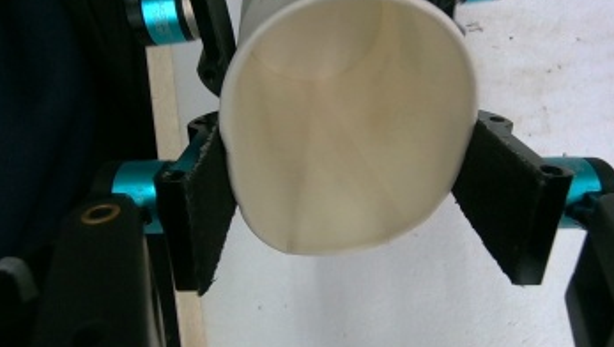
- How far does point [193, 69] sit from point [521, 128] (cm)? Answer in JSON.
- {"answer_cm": 17}
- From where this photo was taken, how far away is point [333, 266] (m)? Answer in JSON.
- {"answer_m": 0.19}
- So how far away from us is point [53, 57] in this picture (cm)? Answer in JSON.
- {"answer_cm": 26}
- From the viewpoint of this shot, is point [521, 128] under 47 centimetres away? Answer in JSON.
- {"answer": true}
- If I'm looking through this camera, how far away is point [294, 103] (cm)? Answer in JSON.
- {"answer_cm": 14}
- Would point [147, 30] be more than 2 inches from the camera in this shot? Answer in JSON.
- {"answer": true}
